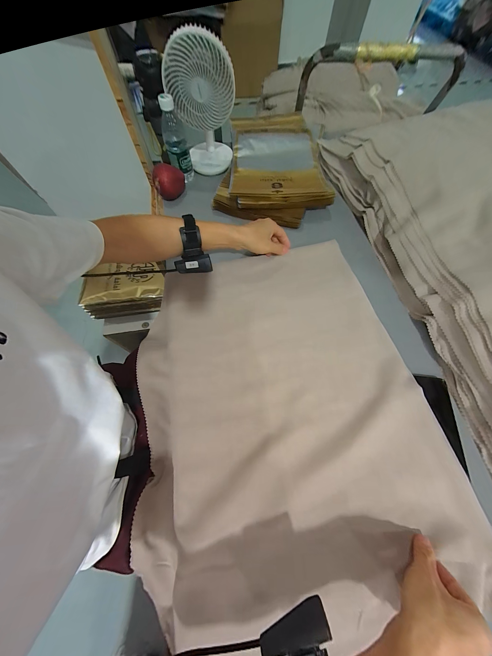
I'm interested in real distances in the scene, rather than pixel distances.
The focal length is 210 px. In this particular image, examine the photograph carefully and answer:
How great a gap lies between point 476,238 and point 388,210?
17.5cm

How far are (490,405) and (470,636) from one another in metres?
0.283

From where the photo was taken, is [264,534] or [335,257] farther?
[335,257]

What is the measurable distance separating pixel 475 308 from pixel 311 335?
0.879ft

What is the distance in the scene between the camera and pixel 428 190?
46.4cm

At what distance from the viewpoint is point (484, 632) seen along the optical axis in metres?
0.218

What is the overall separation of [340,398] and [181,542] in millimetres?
329

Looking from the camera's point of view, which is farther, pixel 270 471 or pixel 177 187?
pixel 177 187

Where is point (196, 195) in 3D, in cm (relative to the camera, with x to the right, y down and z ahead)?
(-14.1, -37.8, 60.5)

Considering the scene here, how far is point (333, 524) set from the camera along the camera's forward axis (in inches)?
12.35

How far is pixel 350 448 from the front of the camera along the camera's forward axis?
1.147 ft

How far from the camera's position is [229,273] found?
48.4 centimetres

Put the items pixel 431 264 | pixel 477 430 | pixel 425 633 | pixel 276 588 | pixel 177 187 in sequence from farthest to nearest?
pixel 177 187 → pixel 431 264 → pixel 477 430 → pixel 276 588 → pixel 425 633

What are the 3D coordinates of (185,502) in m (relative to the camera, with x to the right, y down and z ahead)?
(-0.093, 0.268, 0.326)

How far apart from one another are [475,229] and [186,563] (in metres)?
0.755

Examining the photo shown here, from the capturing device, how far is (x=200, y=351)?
1.385 feet

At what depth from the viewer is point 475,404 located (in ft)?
1.186

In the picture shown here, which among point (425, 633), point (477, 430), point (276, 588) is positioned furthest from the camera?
point (477, 430)

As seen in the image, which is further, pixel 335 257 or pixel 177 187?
pixel 177 187

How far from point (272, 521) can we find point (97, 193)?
3.173 ft

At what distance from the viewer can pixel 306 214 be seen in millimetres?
561

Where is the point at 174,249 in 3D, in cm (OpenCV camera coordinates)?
(-13.4, -14.7, 39.8)

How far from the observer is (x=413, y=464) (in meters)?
0.336
